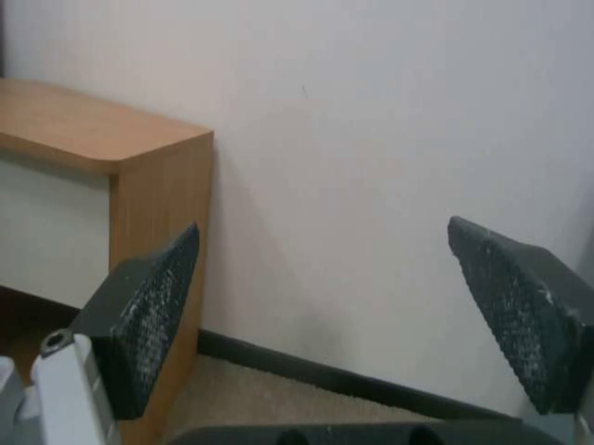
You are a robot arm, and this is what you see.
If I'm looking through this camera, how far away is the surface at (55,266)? Around 387 millimetres
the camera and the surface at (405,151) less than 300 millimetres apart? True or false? False
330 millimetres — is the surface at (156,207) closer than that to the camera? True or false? False
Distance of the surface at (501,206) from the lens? Around 683 millimetres
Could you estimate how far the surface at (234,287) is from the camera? Around 773 millimetres
